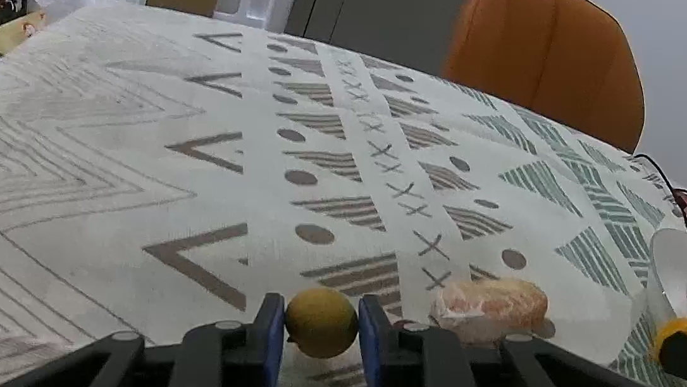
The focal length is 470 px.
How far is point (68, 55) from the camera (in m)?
0.288
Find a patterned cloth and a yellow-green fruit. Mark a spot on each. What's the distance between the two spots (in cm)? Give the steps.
Patterned cloth: at (147, 170), depth ≈ 21.9 cm
Yellow-green fruit: at (319, 315), depth ≈ 13.7 cm
Difference in the image plane ≈ 9.8 cm
Depth difference = 21.9 - 13.7 = 8.2 cm
Distance = sqrt(difference in the image plane^2 + depth difference^2) = sqrt(9.8^2 + 8.2^2) = 12.8 cm
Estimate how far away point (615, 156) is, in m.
0.493
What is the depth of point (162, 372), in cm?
9.1
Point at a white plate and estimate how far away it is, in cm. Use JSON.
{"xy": [684, 261], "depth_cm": 29.4}
